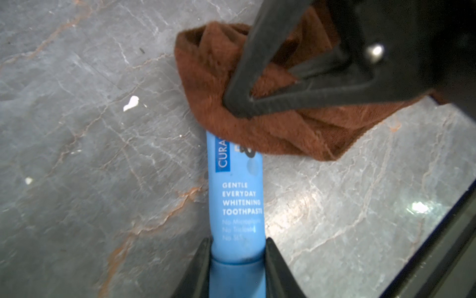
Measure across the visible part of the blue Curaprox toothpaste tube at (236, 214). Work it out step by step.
Physical size: about 2.8 cm
Endpoints: (209, 215), (263, 214)
Size in pixels = sqrt((263 - 209)^2 + (215 - 214)^2) = 54 px
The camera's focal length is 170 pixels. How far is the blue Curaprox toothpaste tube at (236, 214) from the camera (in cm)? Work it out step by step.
Depth = focal length * physical size / size in pixels = 170 * 2.8 / 54 = 8.8 cm
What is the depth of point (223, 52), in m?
0.08
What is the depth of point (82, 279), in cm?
8.6
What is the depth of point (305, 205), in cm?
11.6
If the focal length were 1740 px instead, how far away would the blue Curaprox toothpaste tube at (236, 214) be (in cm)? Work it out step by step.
Depth = focal length * physical size / size in pixels = 1740 * 2.8 / 54 = 90.2 cm
